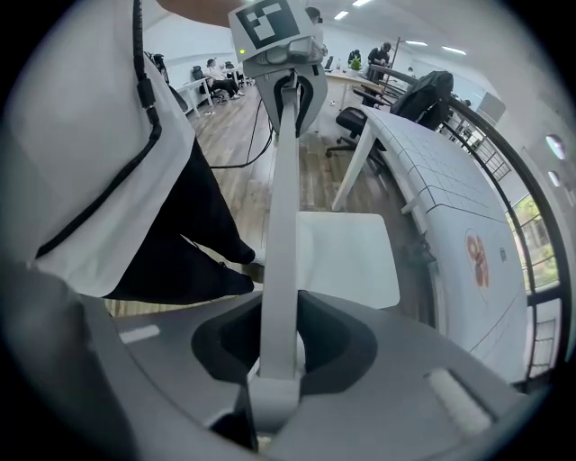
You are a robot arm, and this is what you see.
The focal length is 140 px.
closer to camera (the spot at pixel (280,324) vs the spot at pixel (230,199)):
the spot at pixel (280,324)
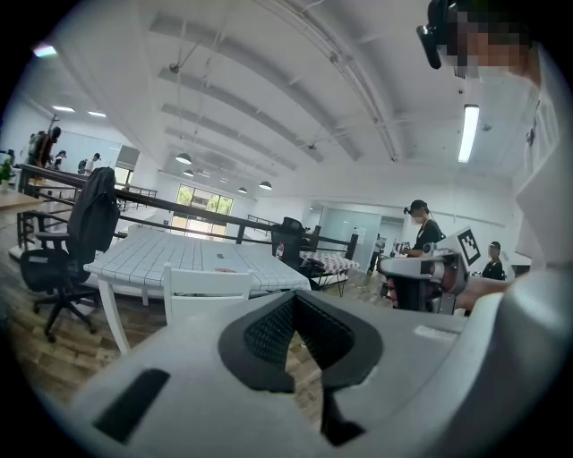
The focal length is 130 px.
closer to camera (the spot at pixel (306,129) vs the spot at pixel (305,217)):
the spot at pixel (306,129)
